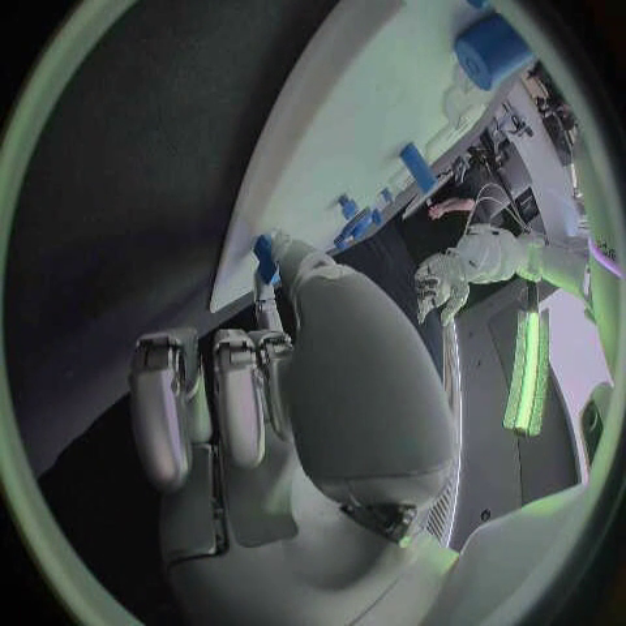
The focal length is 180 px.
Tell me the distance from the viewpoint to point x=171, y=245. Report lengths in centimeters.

About 7.5 centimeters.

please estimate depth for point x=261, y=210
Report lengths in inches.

About 3.2 inches.

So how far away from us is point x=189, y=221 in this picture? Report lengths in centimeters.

About 7.3 centimeters.

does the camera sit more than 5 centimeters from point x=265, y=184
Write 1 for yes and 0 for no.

1

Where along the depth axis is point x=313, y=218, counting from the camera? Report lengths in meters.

About 0.132 meters.

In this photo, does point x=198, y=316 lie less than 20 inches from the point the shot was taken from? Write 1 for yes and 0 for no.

1

